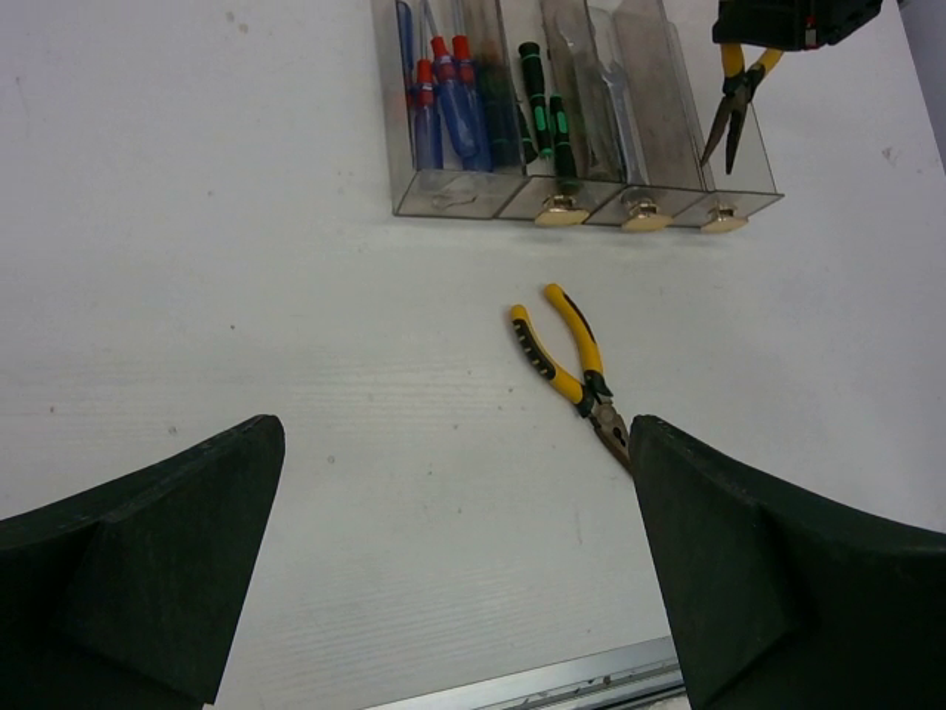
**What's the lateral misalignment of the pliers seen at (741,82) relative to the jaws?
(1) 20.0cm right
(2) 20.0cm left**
1

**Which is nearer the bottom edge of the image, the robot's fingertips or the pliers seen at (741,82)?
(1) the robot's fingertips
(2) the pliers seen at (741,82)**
1

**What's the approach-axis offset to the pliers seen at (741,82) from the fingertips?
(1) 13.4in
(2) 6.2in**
1

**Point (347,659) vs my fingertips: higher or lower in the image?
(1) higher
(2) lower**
2

